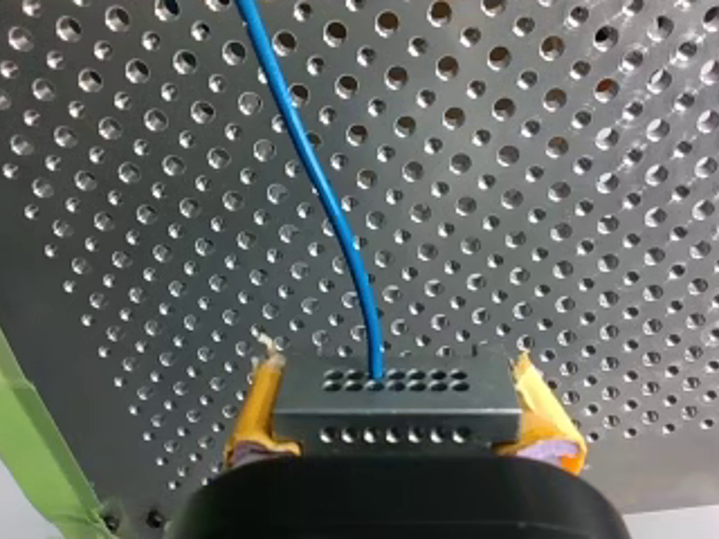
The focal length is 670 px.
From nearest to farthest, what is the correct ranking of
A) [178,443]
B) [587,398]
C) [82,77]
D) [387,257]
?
[82,77], [387,257], [587,398], [178,443]

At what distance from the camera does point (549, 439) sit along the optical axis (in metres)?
0.109

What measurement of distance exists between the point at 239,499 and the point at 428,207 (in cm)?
23.1

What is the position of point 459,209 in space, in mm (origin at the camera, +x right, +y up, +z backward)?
(44, 26, -300)

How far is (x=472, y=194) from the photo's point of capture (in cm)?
29.4

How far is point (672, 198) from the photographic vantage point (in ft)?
0.952

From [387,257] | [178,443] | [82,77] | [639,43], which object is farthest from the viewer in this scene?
[178,443]

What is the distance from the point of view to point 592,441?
0.368 m

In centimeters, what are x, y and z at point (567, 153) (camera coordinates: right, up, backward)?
(8.7, 4.8, -28.2)

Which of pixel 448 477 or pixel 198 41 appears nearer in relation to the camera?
pixel 448 477

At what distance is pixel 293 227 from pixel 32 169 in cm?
11.3

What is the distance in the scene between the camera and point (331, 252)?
312 millimetres

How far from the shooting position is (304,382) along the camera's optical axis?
11.7cm

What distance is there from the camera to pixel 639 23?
25.4cm

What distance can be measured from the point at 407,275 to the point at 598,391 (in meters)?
0.123

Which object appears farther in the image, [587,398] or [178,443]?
[178,443]

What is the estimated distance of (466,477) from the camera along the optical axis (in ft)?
0.261

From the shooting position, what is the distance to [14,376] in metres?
0.363

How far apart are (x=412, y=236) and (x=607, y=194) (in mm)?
87

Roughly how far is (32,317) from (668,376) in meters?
0.321

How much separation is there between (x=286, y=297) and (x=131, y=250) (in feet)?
0.243

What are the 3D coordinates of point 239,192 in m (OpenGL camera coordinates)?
(-0.052, 0.034, -0.299)

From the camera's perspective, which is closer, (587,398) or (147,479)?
(587,398)
